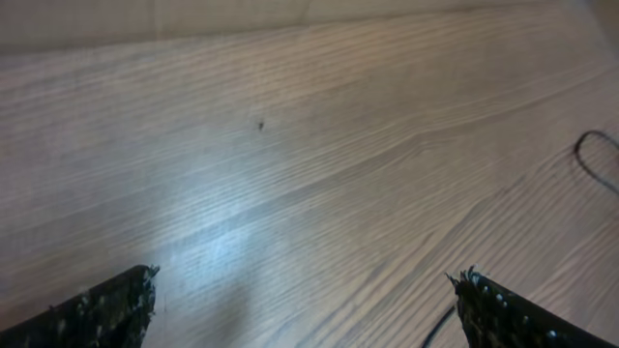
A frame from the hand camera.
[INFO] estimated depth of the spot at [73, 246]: 20.4 cm
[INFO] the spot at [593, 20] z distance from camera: 66.7 cm
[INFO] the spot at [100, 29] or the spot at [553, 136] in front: The spot at [100, 29]
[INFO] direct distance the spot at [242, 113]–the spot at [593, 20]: 81.8 cm
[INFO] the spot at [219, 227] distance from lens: 24.4 cm
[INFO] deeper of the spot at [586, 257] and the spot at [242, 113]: The spot at [586, 257]
